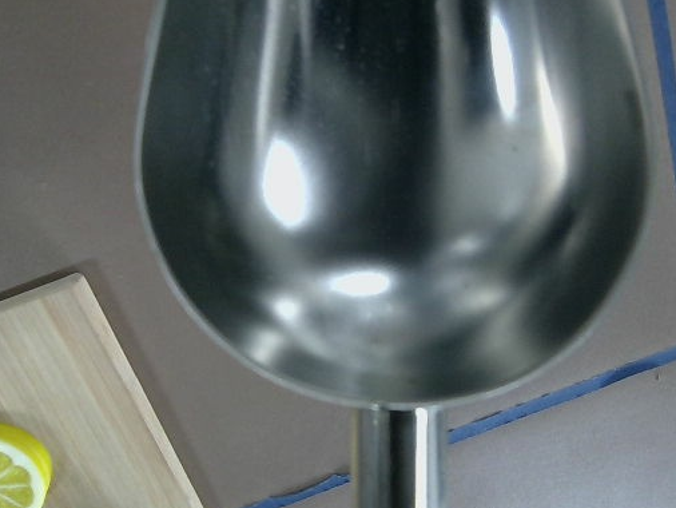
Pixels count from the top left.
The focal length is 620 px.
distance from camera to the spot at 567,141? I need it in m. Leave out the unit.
0.119
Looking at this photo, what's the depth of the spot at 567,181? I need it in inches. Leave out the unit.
4.6
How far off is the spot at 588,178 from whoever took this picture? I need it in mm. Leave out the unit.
116
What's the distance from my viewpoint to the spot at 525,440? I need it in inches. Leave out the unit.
15.7
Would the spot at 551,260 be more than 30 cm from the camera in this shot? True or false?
False
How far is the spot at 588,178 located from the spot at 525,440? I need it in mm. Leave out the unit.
322
